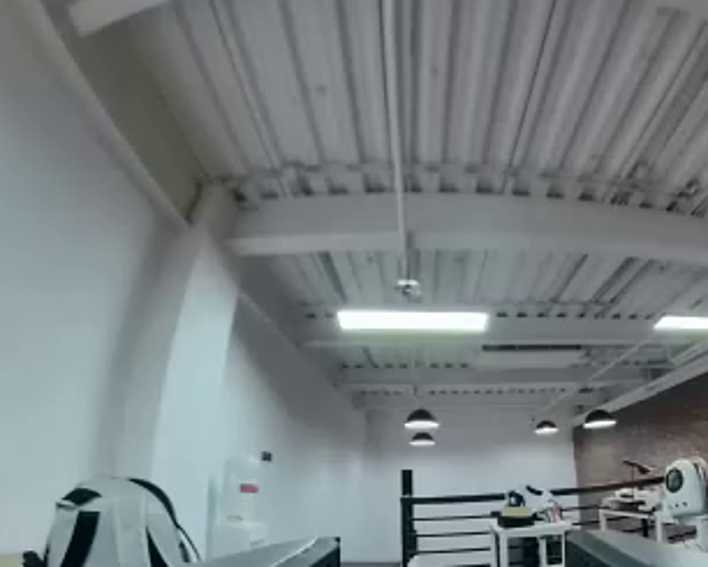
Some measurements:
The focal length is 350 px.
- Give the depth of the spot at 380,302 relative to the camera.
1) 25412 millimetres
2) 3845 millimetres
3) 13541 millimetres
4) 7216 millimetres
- 2
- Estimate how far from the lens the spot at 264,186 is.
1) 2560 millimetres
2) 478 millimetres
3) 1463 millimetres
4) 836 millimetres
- 1
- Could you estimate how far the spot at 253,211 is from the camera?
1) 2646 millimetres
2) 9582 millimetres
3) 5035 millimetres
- 1
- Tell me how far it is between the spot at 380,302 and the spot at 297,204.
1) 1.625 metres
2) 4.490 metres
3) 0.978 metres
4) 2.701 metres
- 1
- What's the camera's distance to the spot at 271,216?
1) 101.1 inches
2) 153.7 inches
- 1
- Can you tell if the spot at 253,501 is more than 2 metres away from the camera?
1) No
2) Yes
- 2
